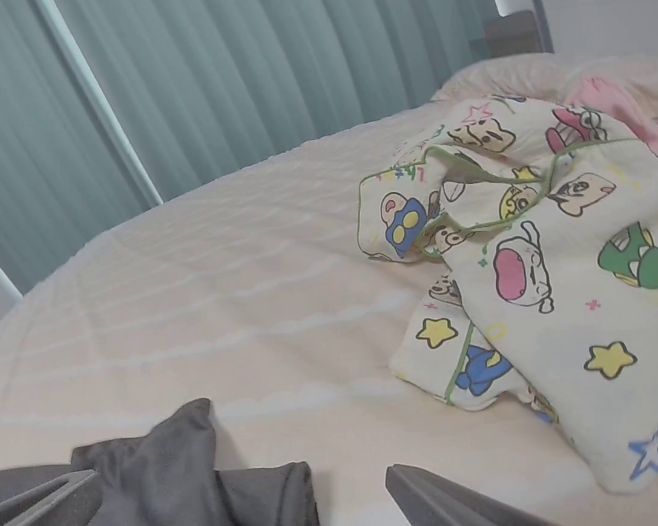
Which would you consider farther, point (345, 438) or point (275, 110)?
point (275, 110)

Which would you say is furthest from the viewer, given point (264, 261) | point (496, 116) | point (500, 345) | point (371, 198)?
point (264, 261)

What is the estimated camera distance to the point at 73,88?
1153 millimetres

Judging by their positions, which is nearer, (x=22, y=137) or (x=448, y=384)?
(x=448, y=384)

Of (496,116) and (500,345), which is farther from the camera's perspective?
(496,116)

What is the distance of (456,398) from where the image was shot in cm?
15.4

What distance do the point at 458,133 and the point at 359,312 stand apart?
6.13 inches

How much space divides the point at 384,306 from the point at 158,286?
0.34 meters

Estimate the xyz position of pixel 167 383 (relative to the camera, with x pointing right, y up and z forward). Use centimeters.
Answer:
(-13.6, -10.3, 23.1)

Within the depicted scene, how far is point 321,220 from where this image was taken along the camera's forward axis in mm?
433

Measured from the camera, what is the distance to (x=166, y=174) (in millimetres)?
1451

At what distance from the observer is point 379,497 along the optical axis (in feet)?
0.42

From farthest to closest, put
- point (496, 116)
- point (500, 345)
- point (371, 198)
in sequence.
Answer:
point (371, 198)
point (496, 116)
point (500, 345)

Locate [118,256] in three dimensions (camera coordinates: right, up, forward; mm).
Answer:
(-535, 34, 695)

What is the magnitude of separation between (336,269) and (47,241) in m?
2.14

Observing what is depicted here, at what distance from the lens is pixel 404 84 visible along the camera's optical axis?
142.9 cm

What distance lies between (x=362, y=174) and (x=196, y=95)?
117.3 cm

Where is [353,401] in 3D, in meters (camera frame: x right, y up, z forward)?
(0.017, -0.081, 0.179)

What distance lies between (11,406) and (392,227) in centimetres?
52.6

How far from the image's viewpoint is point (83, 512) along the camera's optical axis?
0.05 meters

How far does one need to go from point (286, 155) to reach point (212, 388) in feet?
3.02

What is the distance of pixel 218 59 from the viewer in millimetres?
1257

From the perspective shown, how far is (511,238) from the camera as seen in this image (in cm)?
18.2
